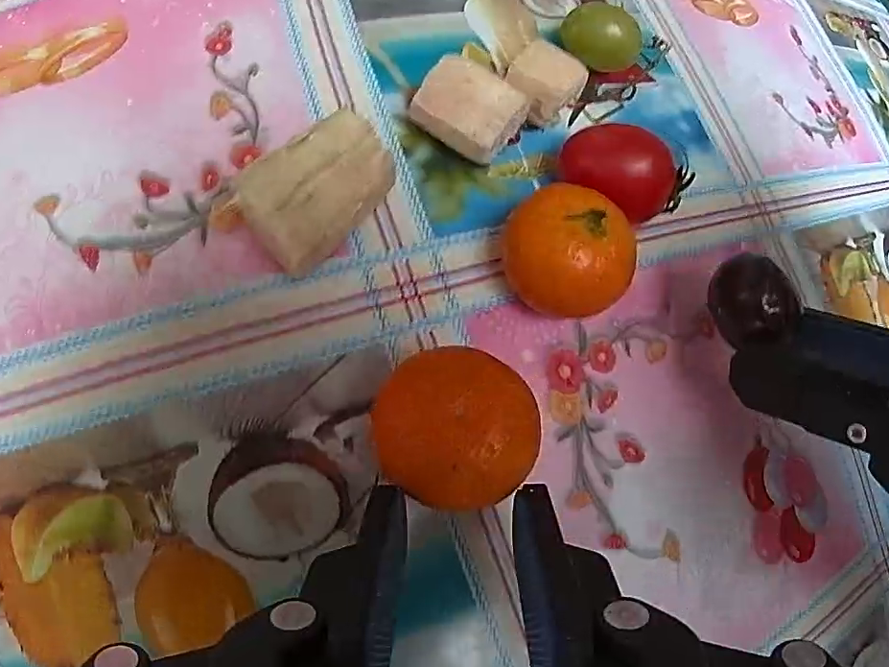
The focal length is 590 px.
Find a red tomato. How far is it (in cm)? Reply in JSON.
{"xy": [619, 169], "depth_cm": 15.1}
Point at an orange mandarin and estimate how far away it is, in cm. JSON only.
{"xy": [455, 429], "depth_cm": 10.6}
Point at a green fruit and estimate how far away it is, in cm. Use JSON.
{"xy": [599, 33], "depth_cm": 17.4}
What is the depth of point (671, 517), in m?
0.157
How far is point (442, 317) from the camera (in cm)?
15.3
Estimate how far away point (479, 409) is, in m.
0.108
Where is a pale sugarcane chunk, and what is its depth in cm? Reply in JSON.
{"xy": [315, 190], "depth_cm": 12.5}
